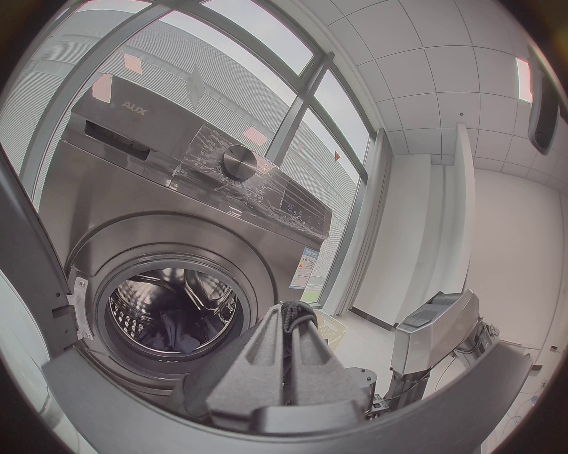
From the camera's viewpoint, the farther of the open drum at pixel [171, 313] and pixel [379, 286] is pixel [379, 286].
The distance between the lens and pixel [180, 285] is 46 centimetres.
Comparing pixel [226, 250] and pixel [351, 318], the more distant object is pixel [351, 318].
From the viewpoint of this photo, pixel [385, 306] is 180 centimetres away.
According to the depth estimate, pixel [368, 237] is 194 centimetres from the camera.
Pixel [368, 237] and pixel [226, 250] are 210 centimetres apart.
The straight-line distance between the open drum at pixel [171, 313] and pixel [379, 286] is 244 centimetres.
